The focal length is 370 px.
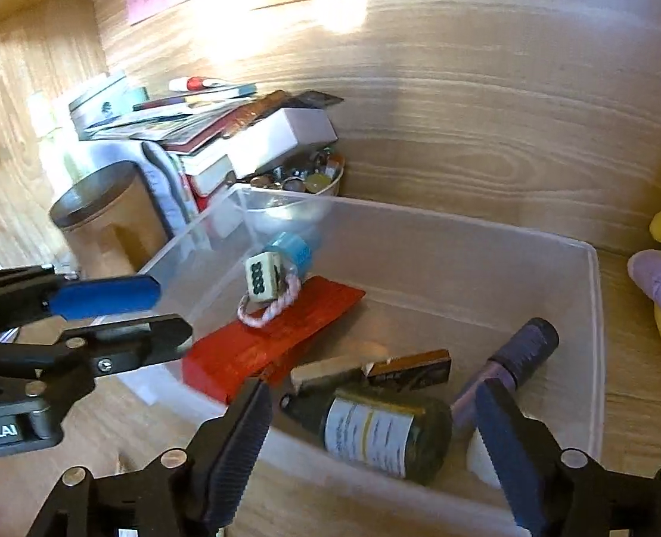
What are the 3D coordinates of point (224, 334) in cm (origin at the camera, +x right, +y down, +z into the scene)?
(-6.9, 4.2, 22.9)

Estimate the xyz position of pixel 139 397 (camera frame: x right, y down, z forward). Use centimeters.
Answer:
(-14.4, 9.2, 23.5)

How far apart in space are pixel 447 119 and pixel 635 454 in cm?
28.5

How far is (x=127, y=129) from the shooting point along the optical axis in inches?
11.21

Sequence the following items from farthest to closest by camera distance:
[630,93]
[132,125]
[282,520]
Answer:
[132,125], [630,93], [282,520]

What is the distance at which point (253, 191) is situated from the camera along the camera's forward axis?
27.3cm

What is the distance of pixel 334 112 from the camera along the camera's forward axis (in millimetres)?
324

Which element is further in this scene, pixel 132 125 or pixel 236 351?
pixel 132 125

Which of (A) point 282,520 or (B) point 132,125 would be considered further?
(B) point 132,125

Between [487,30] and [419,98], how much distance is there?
85 mm

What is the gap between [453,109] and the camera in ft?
0.890

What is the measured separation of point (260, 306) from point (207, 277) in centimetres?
5.1

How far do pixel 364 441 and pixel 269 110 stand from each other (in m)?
0.256

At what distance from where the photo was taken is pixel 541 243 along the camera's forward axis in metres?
0.187

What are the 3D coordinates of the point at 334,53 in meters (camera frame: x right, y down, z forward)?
(-0.002, -0.190, 0.287)

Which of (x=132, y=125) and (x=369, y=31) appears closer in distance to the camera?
(x=369, y=31)

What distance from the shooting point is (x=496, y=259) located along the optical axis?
20.8cm

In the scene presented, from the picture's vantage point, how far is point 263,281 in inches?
10.25

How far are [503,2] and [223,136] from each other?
0.789 feet

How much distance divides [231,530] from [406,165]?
1.035 feet

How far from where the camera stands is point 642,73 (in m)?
0.166

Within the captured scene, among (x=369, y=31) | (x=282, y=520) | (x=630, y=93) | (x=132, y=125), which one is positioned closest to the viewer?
(x=282, y=520)

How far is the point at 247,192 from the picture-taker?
0.277m
